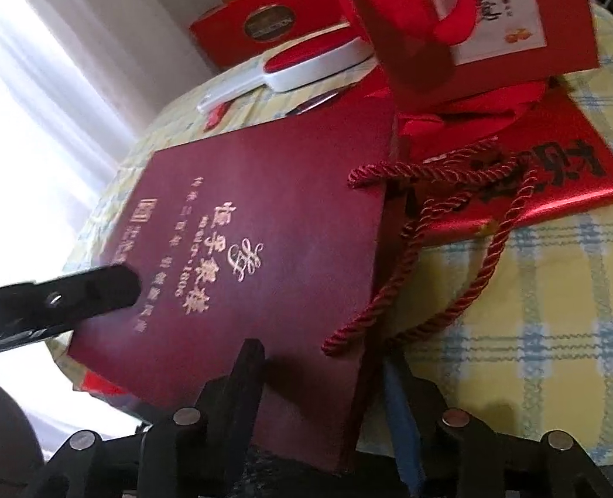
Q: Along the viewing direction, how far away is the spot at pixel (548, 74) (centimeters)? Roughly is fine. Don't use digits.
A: Thirteen centimetres
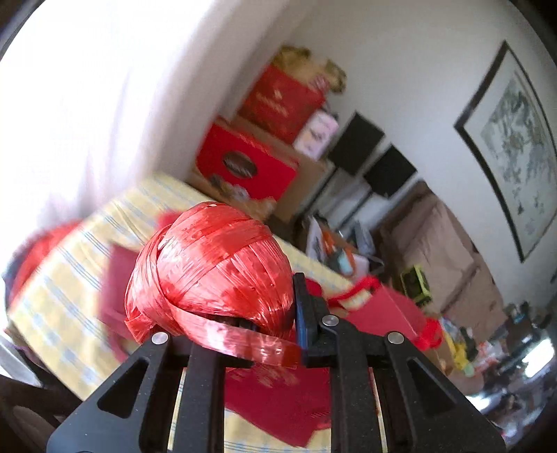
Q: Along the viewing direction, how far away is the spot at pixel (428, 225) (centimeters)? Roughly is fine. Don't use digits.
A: Eighty-five centimetres
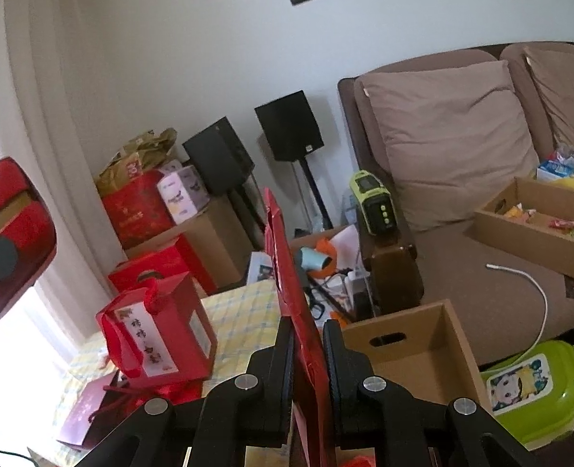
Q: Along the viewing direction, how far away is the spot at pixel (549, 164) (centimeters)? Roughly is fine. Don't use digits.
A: Fifty-nine centimetres
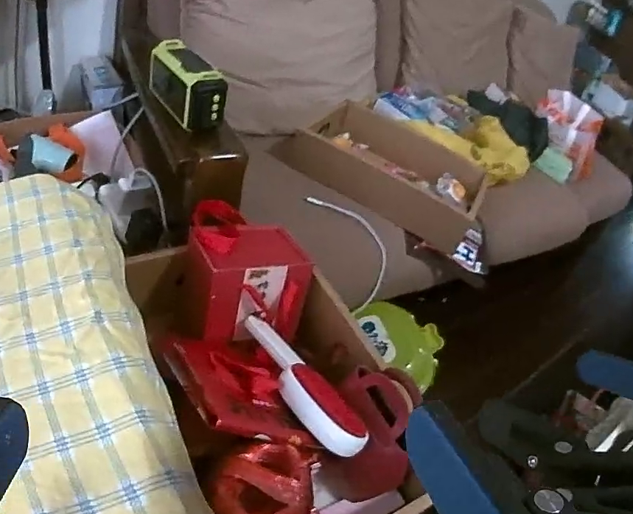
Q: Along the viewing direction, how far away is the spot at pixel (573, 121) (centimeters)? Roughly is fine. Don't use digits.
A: One hundred twenty-one centimetres
